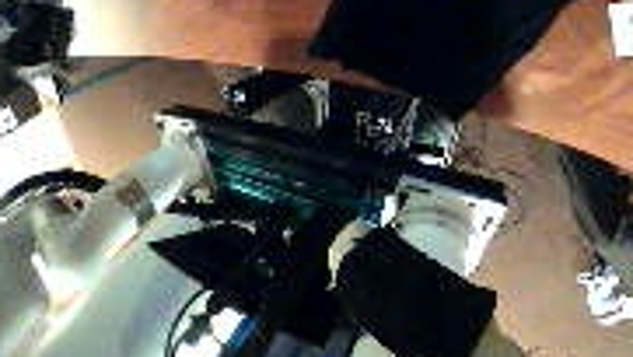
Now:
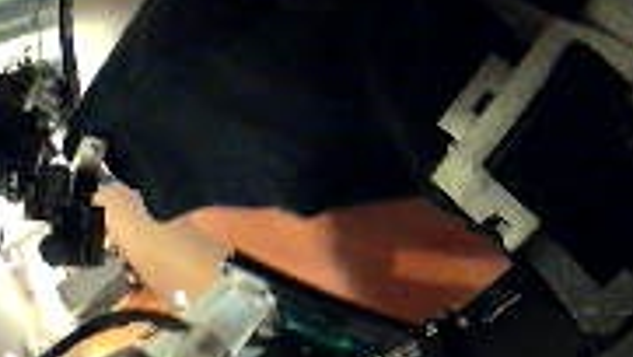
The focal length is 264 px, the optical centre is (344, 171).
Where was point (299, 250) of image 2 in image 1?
[199, 18]
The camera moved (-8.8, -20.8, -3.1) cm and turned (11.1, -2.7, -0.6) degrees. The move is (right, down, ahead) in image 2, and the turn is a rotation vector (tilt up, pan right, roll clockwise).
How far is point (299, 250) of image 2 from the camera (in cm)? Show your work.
Same point in image 1: (199, 18)
Lens distortion: too large to triangulate
Depth ≈ 30.0 cm
